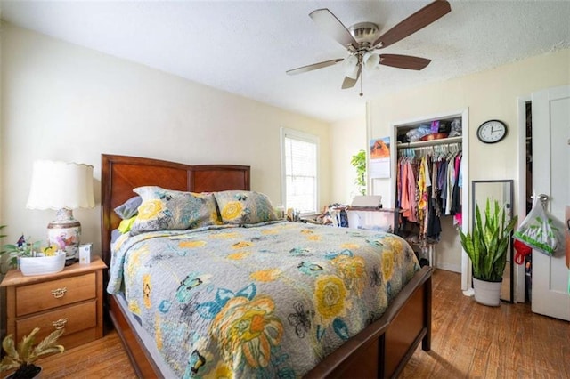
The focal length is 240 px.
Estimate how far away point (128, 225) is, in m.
2.059
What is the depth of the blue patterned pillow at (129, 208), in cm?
218.8
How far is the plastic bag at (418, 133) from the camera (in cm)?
335.0
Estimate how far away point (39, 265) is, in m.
1.704
